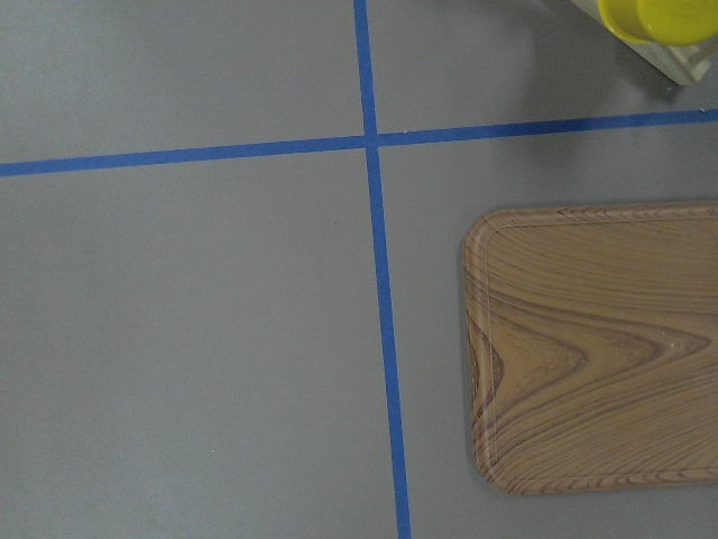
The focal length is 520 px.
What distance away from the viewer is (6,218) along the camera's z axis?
0.41 metres

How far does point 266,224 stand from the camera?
408mm

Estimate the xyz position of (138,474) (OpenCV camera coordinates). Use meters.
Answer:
(-0.172, 0.158, 0.406)

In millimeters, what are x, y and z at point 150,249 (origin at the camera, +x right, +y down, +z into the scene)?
(-162, -17, 407)

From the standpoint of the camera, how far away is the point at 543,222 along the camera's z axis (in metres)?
0.40

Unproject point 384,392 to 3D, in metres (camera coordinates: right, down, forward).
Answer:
(0.020, 0.095, 0.408)

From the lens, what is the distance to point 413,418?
1.340 feet

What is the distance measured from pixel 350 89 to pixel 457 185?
0.11 m

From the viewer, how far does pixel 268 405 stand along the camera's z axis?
1.337 feet

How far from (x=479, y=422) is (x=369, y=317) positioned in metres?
0.12

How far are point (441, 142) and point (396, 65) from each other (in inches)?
2.74

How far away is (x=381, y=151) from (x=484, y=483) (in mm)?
273

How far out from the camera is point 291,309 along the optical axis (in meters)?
0.41

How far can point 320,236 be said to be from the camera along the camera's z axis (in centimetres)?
40.8

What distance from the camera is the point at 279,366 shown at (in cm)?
40.8

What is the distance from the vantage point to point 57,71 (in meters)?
0.41

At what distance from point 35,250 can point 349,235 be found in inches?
9.67

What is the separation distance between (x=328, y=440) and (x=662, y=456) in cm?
25.5
